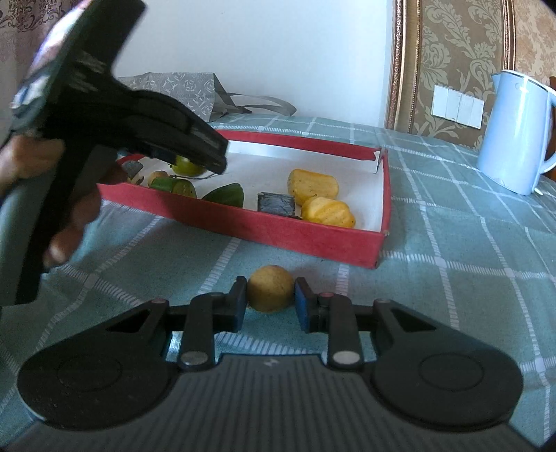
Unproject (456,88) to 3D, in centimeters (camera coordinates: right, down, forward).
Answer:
(52.4, -37.1, 52.0)

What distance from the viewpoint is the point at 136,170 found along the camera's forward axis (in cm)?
27.1

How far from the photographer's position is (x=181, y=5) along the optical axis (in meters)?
0.64

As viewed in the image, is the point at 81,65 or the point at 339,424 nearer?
the point at 339,424

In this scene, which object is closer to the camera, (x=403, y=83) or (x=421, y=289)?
(x=421, y=289)

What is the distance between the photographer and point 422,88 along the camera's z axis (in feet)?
1.83

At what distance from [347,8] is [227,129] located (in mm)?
550

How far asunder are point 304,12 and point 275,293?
0.82 m

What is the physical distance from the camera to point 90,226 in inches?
9.09

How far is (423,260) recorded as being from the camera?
0.643ft

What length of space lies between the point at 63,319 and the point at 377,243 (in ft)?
0.78

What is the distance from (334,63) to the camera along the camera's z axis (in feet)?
2.19

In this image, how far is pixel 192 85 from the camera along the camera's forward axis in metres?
0.51

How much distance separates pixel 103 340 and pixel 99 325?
0.034 ft

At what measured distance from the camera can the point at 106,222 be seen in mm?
237

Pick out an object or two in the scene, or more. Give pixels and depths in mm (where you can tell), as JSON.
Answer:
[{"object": "blue kettle", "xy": [514, 132]}, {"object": "round yellow fruit", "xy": [270, 293], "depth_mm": 130}, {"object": "checked cloth", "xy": [452, 278], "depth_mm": 176}]

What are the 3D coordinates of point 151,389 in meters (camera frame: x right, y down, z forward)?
(-0.025, 0.036, 0.042)

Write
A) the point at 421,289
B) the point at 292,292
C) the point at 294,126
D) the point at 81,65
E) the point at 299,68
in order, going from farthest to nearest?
the point at 299,68
the point at 294,126
the point at 421,289
the point at 292,292
the point at 81,65
